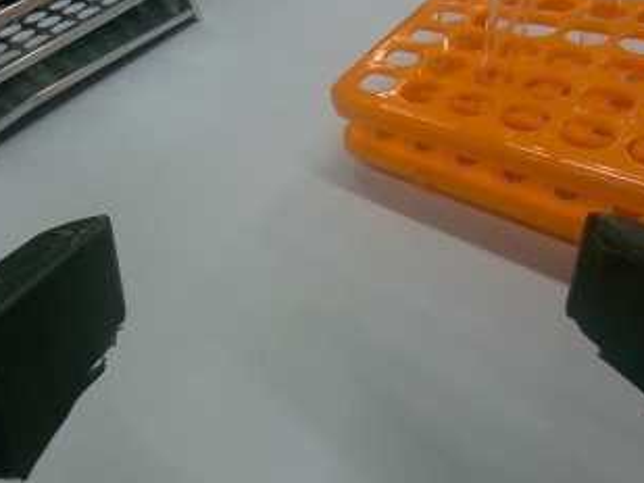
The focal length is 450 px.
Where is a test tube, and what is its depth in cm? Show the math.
Location: (494, 61)
Edges: (485, 30), (524, 36)
Size in pixels = sqrt((524 - 485)**2 + (36 - 30)**2) = 39 px
Physical size ~ 1.8 cm
Depth = focal length * physical size / size in pixels = 450 * 1.8 / 39 = 20.8 cm
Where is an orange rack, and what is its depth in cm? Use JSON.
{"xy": [611, 130], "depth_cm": 16.1}
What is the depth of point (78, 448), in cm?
17.0
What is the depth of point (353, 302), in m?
0.19
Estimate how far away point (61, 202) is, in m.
0.27
